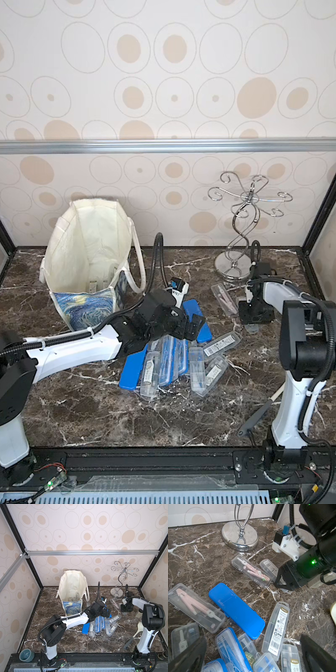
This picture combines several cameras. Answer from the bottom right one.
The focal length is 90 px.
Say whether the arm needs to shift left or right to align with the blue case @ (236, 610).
left

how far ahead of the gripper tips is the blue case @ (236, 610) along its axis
4.7 inches

